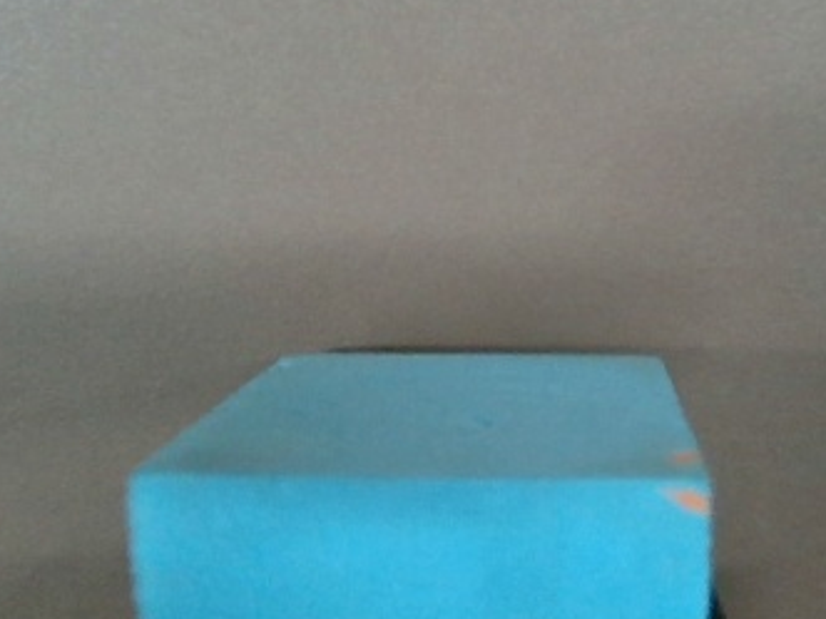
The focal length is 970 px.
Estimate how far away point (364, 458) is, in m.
0.100
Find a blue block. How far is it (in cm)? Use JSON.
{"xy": [426, 570], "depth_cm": 9.5}
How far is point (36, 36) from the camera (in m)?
0.153
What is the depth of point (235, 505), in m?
0.094
